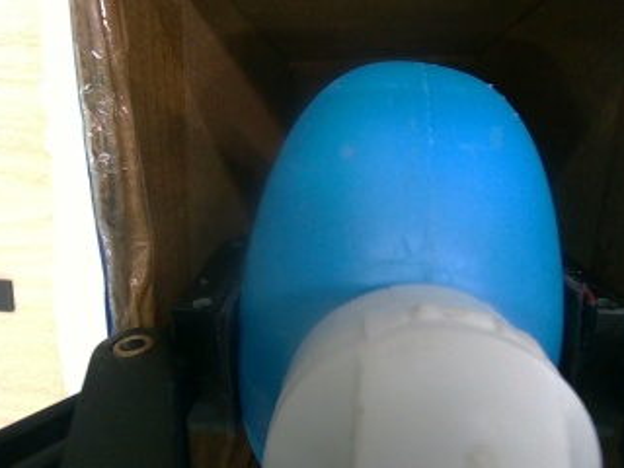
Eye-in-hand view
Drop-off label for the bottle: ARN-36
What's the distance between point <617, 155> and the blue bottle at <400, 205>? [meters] 0.057
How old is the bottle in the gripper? Can't tell from a photo.
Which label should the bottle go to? ARN-36
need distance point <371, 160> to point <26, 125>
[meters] 0.267
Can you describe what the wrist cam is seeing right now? A blue plastic bottle with a white cap sits between black gripper fingers, seen from close up. Behind it is the dark inside of what looks like a brown cardboard box, with shiny clear tape along its left edge. A pale wood-look surface shows at the far left.
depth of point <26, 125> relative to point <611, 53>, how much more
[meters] 0.170
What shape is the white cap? Rounded, roughly cylindrical.
